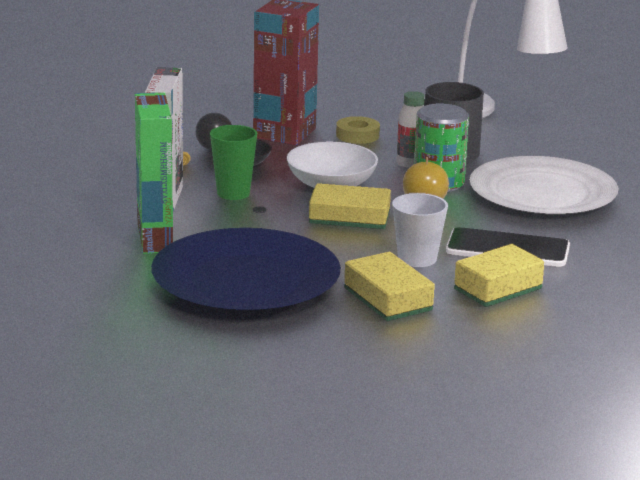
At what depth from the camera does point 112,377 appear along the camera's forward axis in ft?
6.611

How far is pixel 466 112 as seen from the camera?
2.511 meters

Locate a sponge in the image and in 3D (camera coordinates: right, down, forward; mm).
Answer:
(498, 275), at (221, 44, 2193)

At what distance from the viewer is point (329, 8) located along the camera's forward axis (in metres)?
3.308

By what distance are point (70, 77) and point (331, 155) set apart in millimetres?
566

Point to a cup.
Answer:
(233, 160)

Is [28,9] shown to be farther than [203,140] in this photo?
Yes

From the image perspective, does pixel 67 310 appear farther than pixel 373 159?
No

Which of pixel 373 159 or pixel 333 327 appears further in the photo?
pixel 373 159

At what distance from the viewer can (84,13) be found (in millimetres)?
3244

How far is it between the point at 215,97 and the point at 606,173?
666mm

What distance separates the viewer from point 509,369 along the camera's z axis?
2055 millimetres

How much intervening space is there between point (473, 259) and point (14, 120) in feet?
2.838

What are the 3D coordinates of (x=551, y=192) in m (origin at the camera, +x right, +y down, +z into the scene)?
(0.330, -0.068, 2.525)

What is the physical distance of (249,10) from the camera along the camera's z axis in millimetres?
3285

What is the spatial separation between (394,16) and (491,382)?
1.375 m

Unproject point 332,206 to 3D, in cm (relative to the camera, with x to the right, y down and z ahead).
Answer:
(1.7, -4.5, 240.0)

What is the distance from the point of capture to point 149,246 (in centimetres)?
231.1

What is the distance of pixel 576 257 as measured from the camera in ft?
7.670
